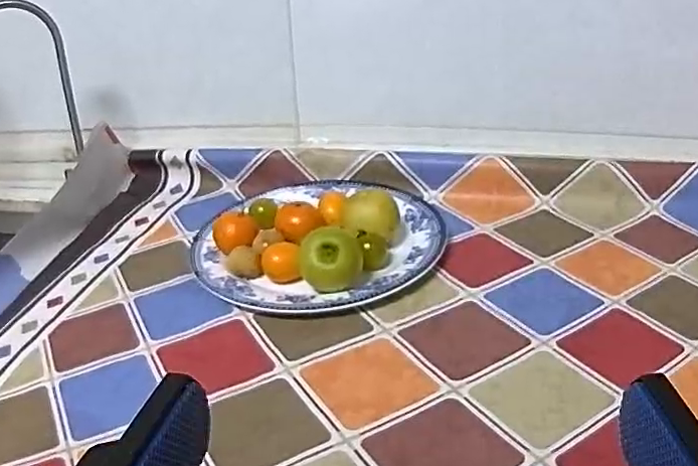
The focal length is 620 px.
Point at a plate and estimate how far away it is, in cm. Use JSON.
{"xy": [413, 257], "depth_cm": 49.7}
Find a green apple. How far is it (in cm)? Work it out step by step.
Location: (330, 257)
Endpoints: (330, 225), (330, 292)
Apparent size = 292 - 225 = 67 px
Actual size ~ 4.9 cm
Distance = focal length * actual size / apparent size = 620 * 4.9 / 67 = 45.3 cm
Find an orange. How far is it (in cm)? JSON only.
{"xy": [280, 261], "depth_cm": 47.3}
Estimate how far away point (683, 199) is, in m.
0.572
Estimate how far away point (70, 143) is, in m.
0.685
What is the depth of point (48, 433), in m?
0.325
